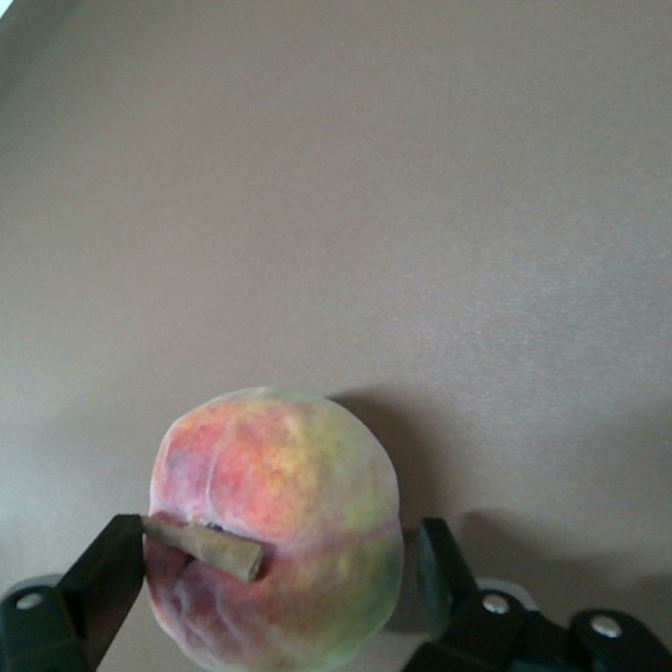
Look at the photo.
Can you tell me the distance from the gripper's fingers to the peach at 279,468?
Around 5 cm.
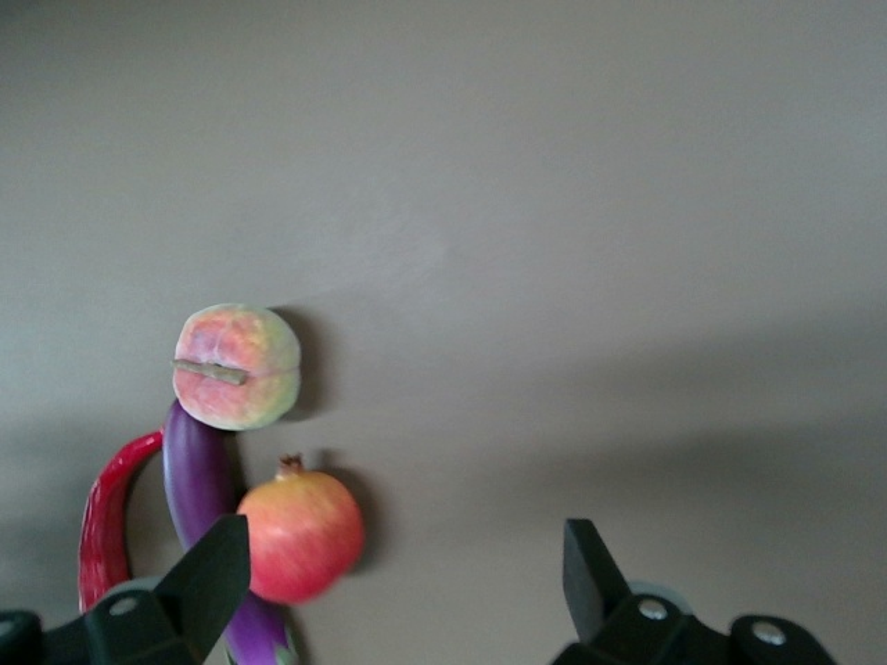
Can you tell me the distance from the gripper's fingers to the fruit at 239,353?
Around 18 cm.
